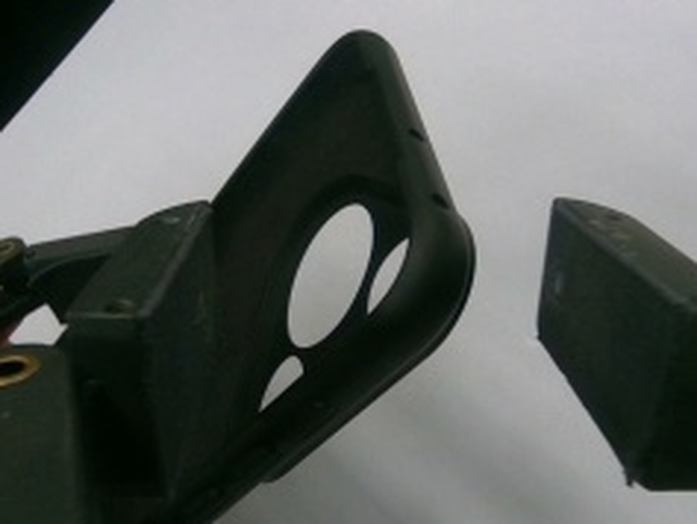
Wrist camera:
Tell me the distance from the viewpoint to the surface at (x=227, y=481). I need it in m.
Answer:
~0.104 meters
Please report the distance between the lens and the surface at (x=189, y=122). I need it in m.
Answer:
~0.350 meters
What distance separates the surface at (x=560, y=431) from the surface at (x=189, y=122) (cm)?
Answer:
~25.4 centimeters
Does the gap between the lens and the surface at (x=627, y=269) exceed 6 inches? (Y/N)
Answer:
N
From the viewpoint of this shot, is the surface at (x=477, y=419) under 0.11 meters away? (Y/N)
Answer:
N
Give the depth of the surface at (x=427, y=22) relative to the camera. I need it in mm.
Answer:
~299 millimeters
